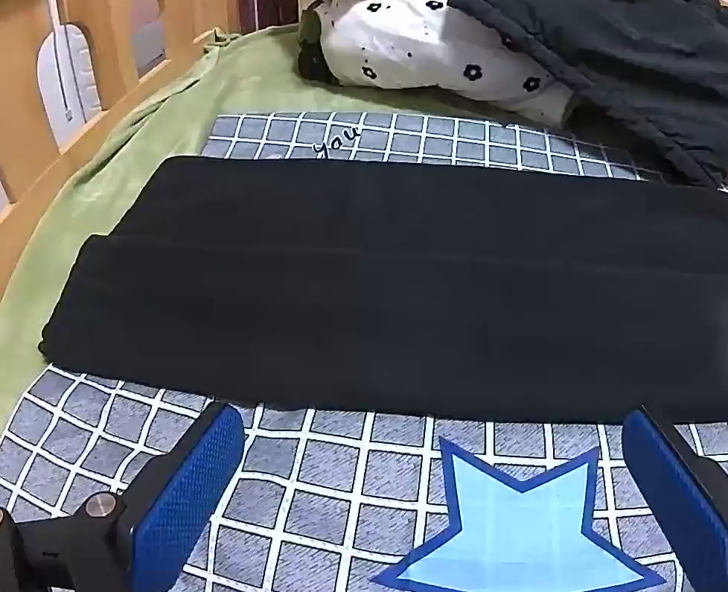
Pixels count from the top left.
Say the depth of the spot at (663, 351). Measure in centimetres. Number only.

32.0

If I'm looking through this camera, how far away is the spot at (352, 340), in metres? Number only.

0.354

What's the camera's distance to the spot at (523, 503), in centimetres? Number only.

26.4

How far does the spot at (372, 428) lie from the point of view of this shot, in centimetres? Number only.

31.2

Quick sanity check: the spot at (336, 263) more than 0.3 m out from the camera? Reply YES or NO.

YES.

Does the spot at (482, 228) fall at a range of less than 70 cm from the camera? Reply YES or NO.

YES.

